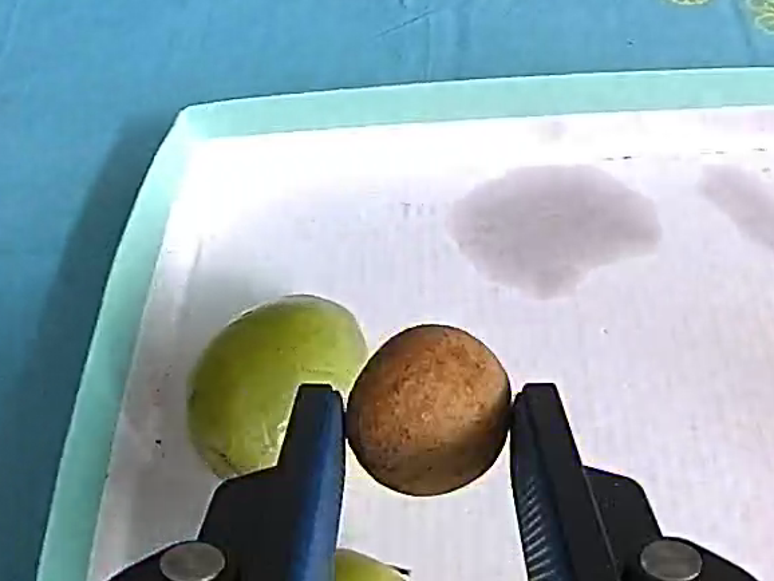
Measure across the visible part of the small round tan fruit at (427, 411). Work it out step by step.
True span ~ 2.5 cm
Edge pixels: (427, 324), (427, 494)
Span in pixels = 494 - 324 = 170 px
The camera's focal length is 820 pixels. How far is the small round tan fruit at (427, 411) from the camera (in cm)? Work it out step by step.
Distance = focal length * true span / span in pixels = 820 * 2.5 / 170 = 12.1 cm
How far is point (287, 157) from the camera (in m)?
0.25
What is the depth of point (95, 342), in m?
0.18
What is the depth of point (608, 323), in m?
0.21
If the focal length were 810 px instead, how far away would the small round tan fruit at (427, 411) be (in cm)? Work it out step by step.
Distance = focal length * true span / span in pixels = 810 * 2.5 / 170 = 11.9 cm
